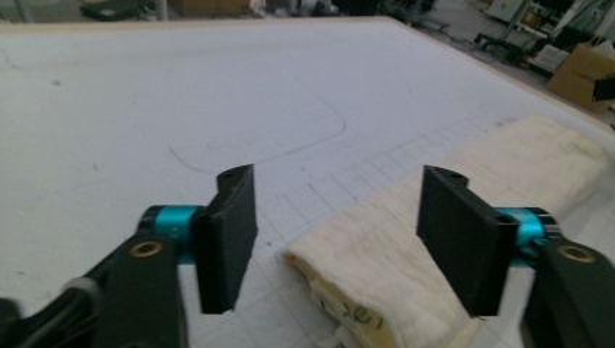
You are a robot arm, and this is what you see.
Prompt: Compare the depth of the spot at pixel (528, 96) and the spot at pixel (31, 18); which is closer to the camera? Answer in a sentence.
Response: Between the spot at pixel (528, 96) and the spot at pixel (31, 18), the one closer to the camera is the spot at pixel (528, 96).

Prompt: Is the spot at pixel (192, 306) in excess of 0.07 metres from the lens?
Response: Yes

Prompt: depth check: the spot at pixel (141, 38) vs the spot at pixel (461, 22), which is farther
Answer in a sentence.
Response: Comparing the spot at pixel (141, 38) with the spot at pixel (461, 22), the object at greater depth is the spot at pixel (461, 22).

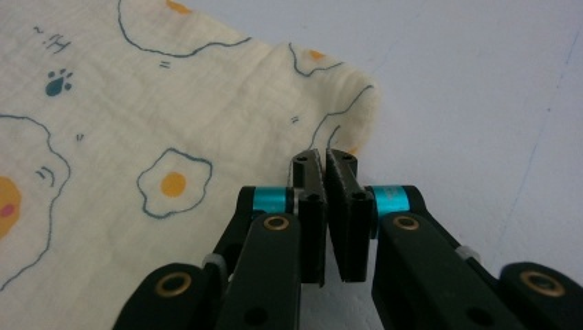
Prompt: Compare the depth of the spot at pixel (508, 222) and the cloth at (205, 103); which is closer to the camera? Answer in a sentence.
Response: Between the spot at pixel (508, 222) and the cloth at (205, 103), the one closer to the camera is the spot at pixel (508, 222).

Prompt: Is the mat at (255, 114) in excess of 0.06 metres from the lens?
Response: Yes

